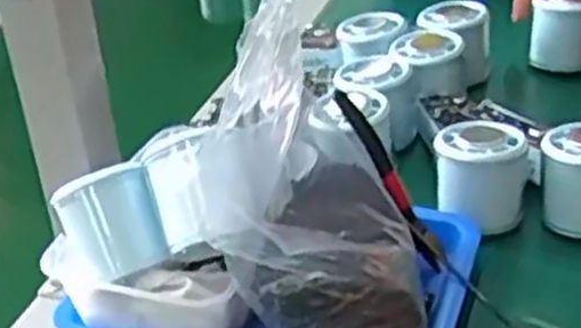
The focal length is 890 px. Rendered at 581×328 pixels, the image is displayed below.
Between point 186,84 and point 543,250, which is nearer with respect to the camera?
point 543,250

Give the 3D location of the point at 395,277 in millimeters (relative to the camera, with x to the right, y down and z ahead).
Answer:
(53, 57, 453)

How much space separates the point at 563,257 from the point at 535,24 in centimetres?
26.7

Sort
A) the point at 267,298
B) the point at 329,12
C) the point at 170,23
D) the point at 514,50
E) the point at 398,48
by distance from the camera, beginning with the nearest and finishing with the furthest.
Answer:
the point at 267,298 → the point at 398,48 → the point at 514,50 → the point at 329,12 → the point at 170,23

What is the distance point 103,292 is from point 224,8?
26.17 inches

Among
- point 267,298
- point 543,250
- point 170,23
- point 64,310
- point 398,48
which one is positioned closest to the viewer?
point 267,298

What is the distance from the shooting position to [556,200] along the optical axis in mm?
564

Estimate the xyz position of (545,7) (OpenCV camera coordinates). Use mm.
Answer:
(206, -127, 744)

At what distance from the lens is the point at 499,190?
0.561 m

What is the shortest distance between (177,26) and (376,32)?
0.754 metres

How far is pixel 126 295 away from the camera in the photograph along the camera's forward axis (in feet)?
1.489

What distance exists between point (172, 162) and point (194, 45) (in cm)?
103.9

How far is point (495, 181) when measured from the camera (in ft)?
1.834

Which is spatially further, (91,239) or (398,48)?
(398,48)

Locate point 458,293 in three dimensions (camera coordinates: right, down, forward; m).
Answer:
(0.093, 0.071, 0.497)

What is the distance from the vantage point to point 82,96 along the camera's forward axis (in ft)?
1.668

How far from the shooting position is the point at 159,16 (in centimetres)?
139.2

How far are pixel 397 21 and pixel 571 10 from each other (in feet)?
0.465

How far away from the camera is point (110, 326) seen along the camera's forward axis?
1.567 ft

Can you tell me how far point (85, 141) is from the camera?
0.515m

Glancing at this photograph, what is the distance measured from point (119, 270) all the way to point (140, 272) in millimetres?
12

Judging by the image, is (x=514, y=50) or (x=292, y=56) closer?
(x=292, y=56)

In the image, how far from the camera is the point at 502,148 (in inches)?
22.00
